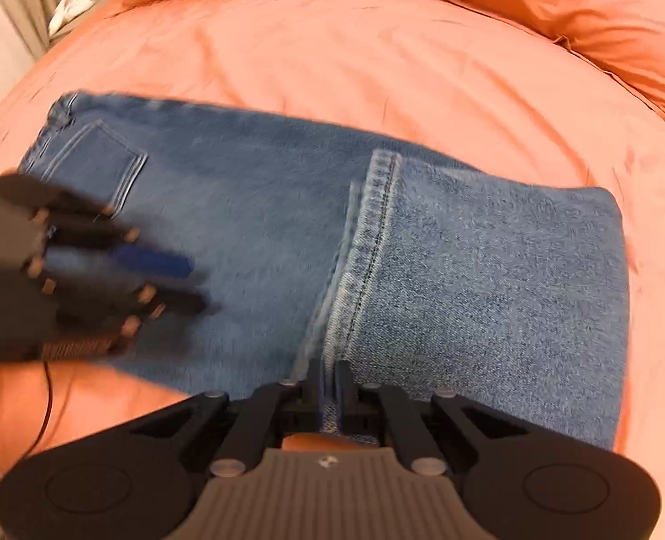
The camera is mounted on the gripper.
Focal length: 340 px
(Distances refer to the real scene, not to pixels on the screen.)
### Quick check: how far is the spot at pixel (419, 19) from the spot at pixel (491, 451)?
It comes to 56 cm.

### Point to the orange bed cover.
(334, 57)

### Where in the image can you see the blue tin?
I don't see any blue tin in this image.

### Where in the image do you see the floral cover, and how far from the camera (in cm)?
I don't see the floral cover anywhere in the frame.

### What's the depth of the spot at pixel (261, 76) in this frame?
Estimated at 36 cm.

